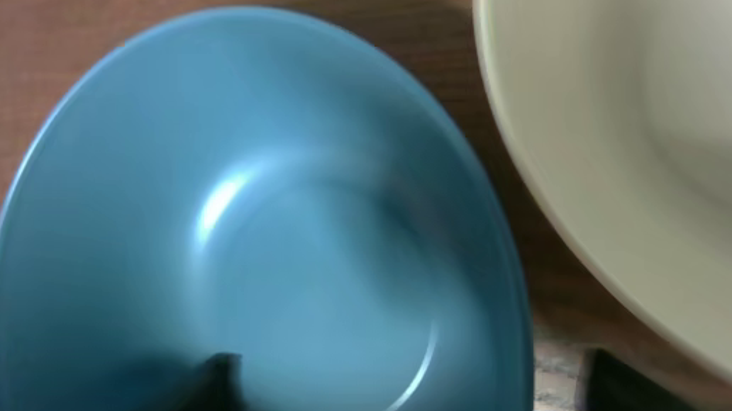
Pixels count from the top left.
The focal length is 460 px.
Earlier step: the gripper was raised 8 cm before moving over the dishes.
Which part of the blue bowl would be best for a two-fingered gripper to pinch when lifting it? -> Its rim
Is the point at (424, 235) farther from the camera than the point at (141, 247), or is it the other way around? -> The point at (141, 247)
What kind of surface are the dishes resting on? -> A brown wood-look surface
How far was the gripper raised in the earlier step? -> 8 cm
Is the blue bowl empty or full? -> Empty
